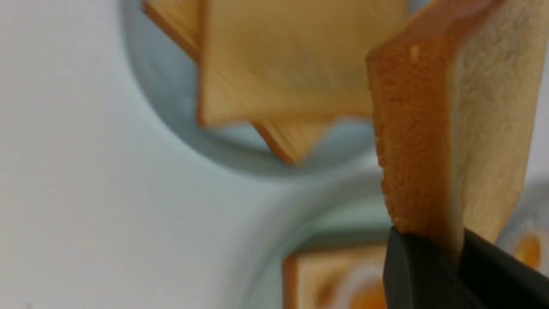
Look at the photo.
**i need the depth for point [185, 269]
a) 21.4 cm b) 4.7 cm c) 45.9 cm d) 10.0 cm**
a

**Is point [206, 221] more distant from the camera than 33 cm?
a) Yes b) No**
b

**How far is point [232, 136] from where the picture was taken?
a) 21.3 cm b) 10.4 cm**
a

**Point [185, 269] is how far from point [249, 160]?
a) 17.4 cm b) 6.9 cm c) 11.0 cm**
b

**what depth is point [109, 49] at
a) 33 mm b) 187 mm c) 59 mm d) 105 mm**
b

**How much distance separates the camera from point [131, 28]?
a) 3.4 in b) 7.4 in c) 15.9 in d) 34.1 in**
b

